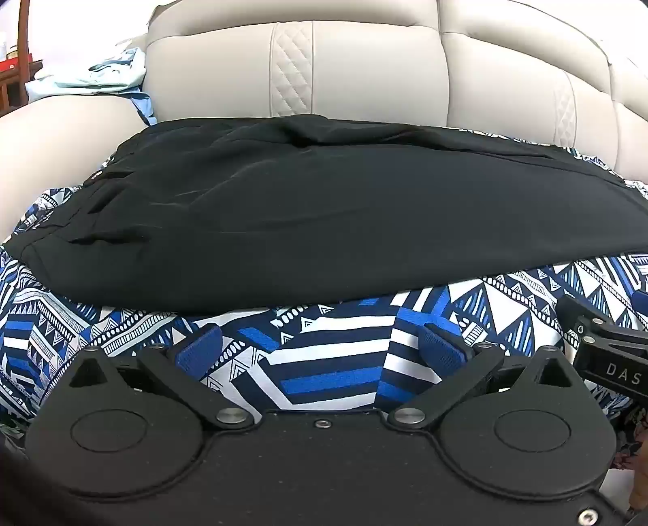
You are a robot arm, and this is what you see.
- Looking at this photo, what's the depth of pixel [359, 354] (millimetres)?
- 136 mm
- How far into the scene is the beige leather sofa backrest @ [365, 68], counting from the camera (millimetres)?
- 465 mm
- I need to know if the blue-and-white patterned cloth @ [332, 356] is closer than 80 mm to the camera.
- nope
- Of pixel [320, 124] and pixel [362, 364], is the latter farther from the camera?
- nope
